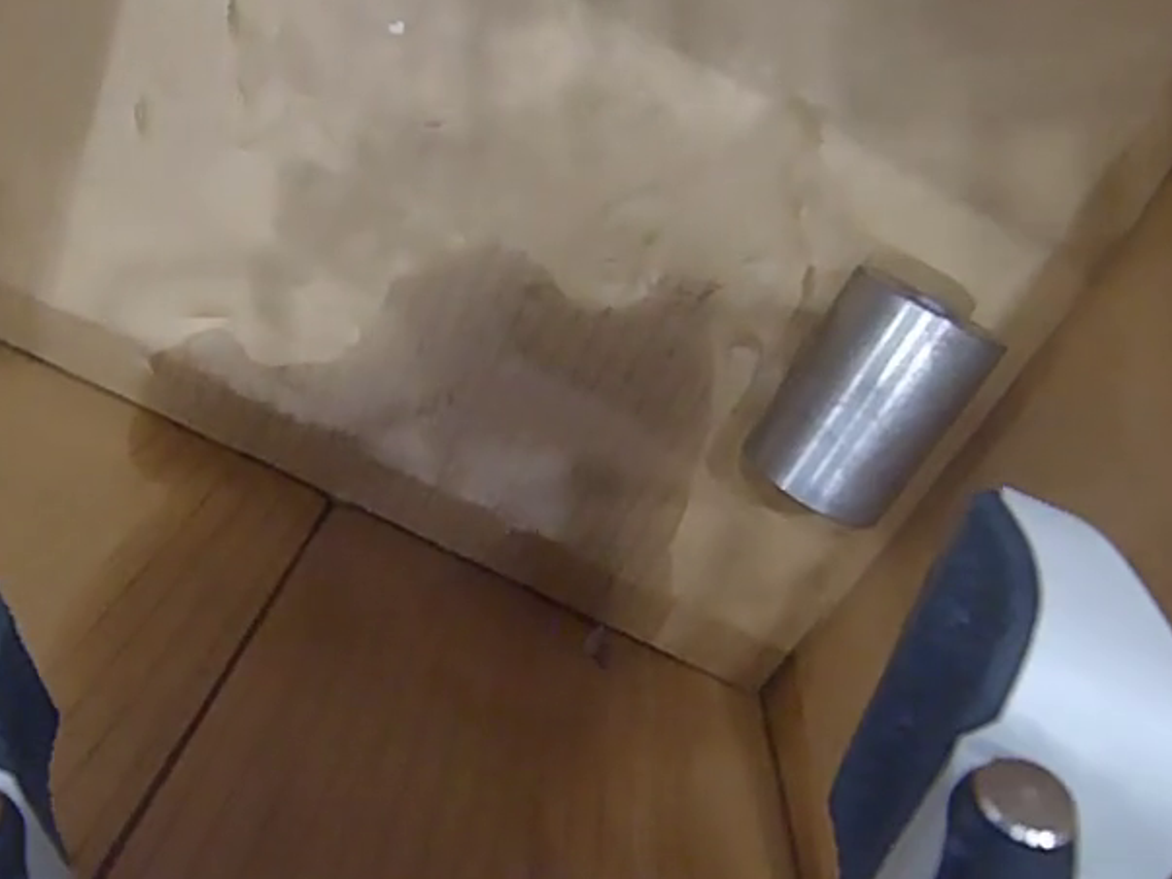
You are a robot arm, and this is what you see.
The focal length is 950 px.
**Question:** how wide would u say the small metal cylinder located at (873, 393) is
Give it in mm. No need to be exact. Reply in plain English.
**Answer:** The physical width of the small metal cylinder located at (873, 393) comes out to 40 mm.

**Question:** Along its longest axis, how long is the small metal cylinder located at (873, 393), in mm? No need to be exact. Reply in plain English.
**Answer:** The estimate for the length of the small metal cylinder located at (873, 393) is 63 mm.

